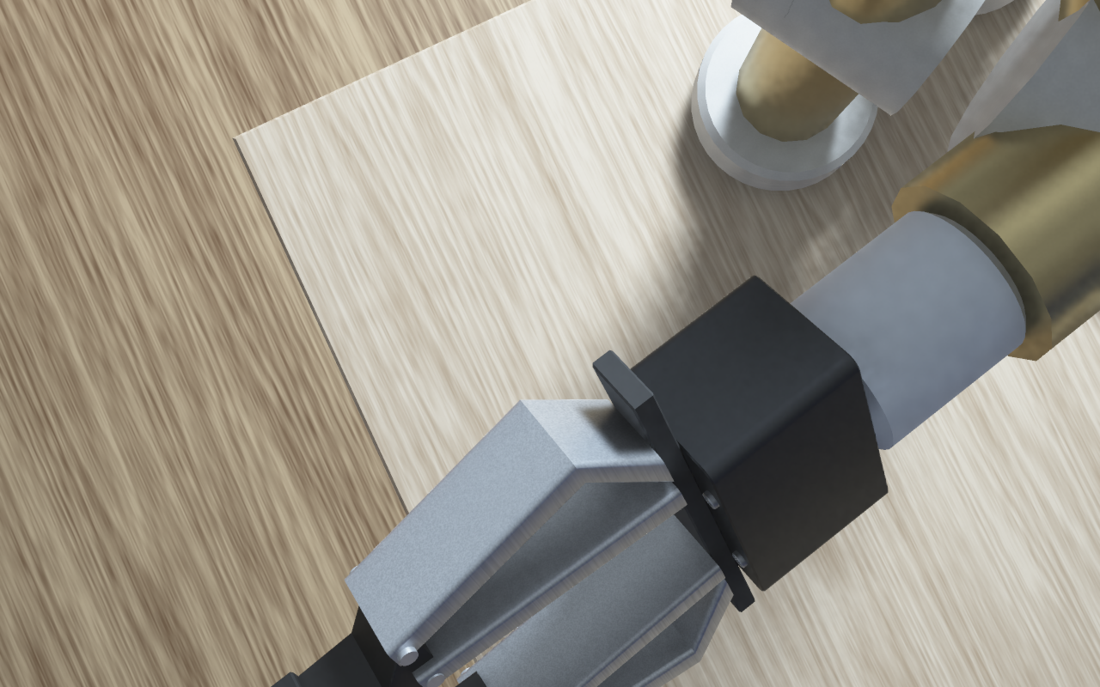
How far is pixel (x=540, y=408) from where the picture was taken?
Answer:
around 0.274 meters
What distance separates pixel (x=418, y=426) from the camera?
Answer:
around 0.677 meters
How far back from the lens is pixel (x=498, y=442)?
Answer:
around 0.272 meters
